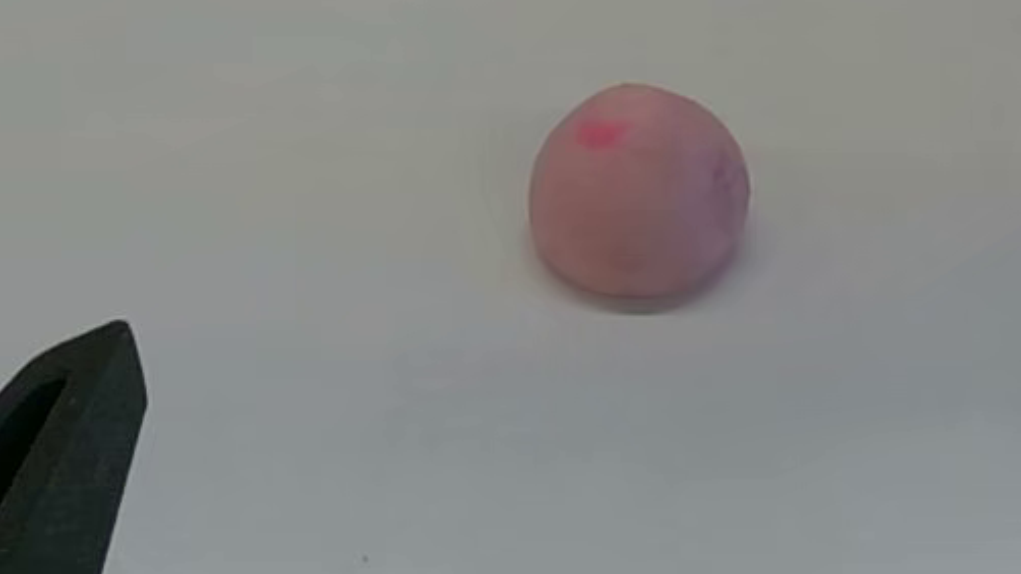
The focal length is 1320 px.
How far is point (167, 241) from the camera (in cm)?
38.9
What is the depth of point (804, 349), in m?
0.35
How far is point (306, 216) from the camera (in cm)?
39.6
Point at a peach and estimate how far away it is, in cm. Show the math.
Location: (637, 196)
Endpoints: (533, 163), (745, 234)
Apparent size = sqrt((745 - 533)^2 + (234 - 163)^2) = 224 px
Real size ≈ 6.2 cm
Depth = focal length * real size / apparent size = 1320 * 6.2 / 224 = 36.5 cm
